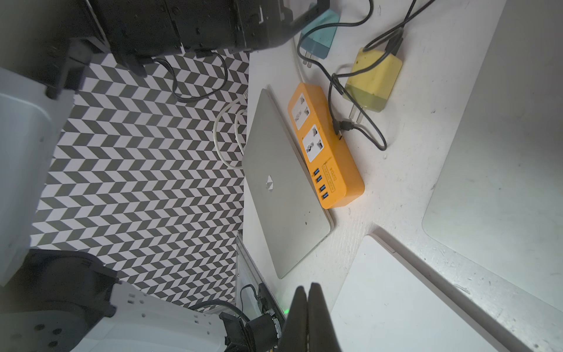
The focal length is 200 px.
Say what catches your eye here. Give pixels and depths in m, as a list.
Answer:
- orange power strip (326, 145): 0.231 m
- yellow charger (373, 81): 0.185 m

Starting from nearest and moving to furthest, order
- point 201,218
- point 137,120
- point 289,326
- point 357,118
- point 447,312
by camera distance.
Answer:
point 289,326, point 447,312, point 357,118, point 137,120, point 201,218

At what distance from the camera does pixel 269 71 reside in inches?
14.67

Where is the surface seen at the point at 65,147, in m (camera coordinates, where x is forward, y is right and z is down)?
(0.416, -0.469, -0.065)

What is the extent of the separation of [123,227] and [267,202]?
16.54 inches

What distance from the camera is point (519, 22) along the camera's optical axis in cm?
11.6

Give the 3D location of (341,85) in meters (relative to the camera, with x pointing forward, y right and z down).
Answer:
(0.228, 0.062, -0.102)

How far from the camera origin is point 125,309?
271 millimetres

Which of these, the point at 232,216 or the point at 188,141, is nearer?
the point at 188,141

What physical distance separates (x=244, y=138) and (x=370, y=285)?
0.462 meters

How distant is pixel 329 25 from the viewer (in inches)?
9.36

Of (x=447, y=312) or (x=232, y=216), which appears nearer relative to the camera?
(x=447, y=312)

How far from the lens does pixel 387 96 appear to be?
0.188 m

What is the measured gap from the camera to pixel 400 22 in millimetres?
175

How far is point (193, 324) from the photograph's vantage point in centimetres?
34.2

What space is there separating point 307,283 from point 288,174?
16.5cm

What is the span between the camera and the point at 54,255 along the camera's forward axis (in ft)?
0.801

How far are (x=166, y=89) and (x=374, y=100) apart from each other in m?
0.485
